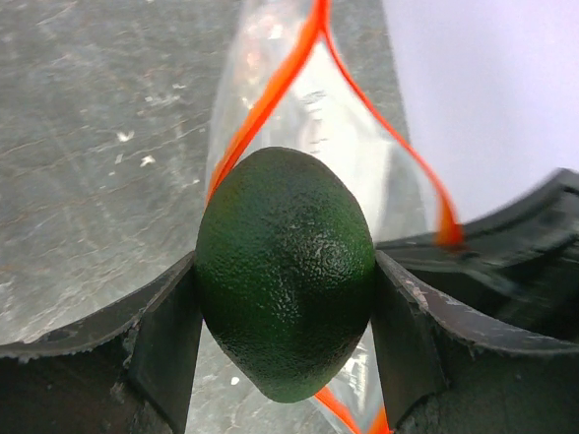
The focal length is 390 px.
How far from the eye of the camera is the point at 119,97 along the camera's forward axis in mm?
292

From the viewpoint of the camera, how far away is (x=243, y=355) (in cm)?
11.4

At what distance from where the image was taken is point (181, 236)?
318 mm

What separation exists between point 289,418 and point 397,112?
0.496 m

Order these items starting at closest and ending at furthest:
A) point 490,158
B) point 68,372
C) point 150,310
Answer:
point 68,372 → point 150,310 → point 490,158

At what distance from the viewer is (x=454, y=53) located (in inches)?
24.84

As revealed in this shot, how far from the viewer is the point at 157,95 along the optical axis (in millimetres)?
316

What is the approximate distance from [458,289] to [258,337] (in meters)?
0.087

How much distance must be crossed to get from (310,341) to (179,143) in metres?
0.259

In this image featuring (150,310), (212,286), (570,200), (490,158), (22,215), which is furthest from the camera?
(490,158)

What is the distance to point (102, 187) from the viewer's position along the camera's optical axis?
27.6cm

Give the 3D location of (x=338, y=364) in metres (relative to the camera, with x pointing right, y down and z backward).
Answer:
(0.015, 0.046, -0.121)

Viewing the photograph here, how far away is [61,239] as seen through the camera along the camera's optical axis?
9.92 inches

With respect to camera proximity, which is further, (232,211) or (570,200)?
(570,200)

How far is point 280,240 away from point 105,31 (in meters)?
0.275

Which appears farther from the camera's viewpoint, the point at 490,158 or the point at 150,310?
the point at 490,158

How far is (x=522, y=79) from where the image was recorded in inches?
22.67

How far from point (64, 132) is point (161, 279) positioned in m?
0.203

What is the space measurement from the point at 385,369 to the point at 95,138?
0.253m

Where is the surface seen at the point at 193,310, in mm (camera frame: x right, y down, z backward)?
(-31, 30, -125)

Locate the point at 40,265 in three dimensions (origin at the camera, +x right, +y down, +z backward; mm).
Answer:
(-157, 30, -242)

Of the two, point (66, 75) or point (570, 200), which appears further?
point (66, 75)

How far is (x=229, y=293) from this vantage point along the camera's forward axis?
10.8cm
